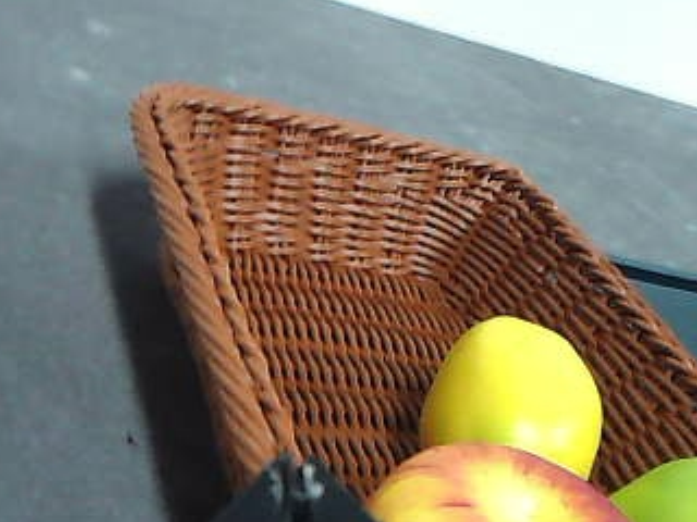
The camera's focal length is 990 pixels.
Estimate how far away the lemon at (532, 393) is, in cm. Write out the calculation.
Actual span ~ 5.2 cm
Edges: (436, 374), (602, 408)
Span in the image = sqrt((602 - 436)**2 + (408 - 374)**2) = 169 px
Depth = focal length * actual span / span in the image = 990 * 5.2 / 169 = 30.5 cm
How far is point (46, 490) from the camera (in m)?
0.278
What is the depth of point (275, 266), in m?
0.406
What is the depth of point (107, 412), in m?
0.312
